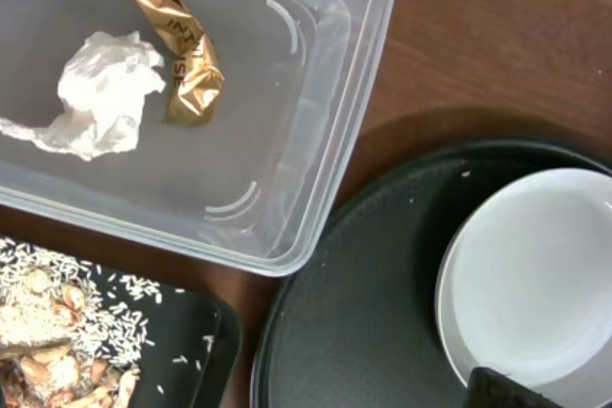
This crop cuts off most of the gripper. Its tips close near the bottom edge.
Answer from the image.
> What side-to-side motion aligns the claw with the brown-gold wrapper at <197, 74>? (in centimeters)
2.5 cm left
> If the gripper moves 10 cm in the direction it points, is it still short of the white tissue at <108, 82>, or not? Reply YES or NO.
YES
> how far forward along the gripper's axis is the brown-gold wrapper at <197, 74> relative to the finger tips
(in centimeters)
22.7 cm
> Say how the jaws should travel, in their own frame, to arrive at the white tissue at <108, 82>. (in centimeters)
7.3 cm left, 3.0 cm up, 20.0 cm forward
